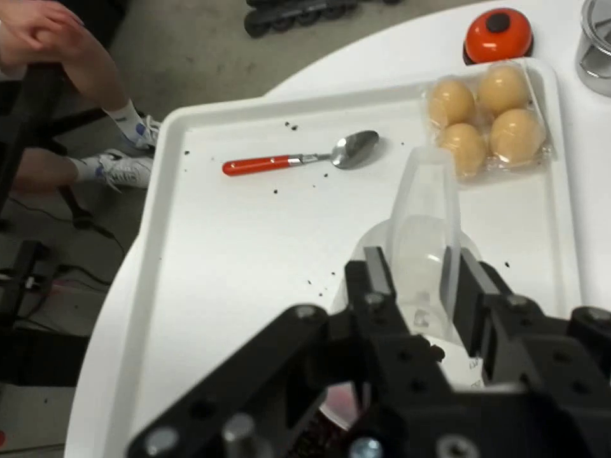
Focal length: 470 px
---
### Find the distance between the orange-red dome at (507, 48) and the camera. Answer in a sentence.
Its depth is about 46.6 centimetres.

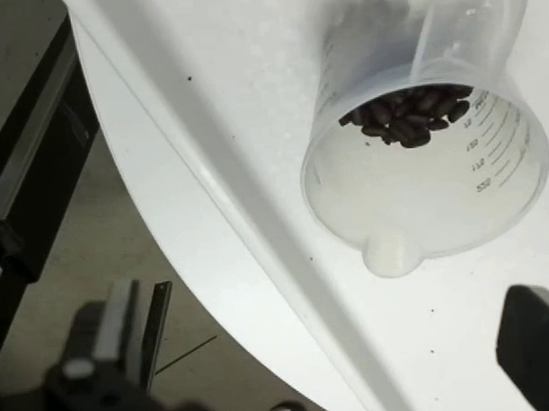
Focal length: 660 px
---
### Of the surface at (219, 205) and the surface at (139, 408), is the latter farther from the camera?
Nope

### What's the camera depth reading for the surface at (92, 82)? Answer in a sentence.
I'd estimate 31.7 centimetres.

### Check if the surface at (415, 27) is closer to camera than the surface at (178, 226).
Yep

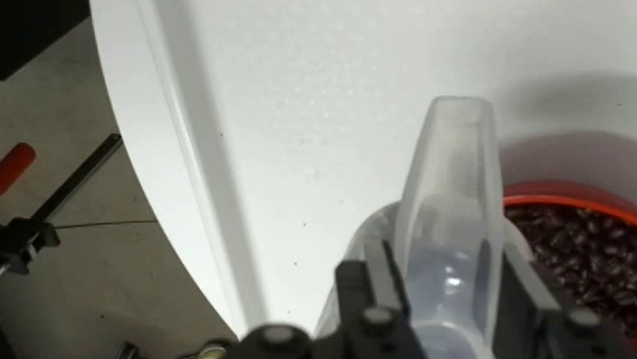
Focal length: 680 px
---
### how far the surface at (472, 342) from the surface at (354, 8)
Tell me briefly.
Around 23.7 centimetres.

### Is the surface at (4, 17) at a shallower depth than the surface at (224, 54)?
Nope

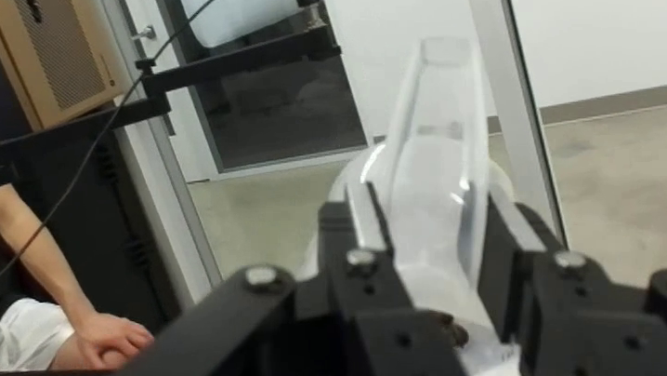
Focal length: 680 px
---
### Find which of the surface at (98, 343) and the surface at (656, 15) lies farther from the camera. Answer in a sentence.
That's the surface at (656, 15).

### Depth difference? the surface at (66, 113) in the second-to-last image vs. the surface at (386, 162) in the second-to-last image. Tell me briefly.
Estimated 113.5 centimetres.

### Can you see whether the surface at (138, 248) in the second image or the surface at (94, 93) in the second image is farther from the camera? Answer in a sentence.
That's the surface at (138, 248) in the second image.

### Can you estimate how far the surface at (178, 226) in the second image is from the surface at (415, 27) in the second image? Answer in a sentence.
I'd say 18.7 centimetres.

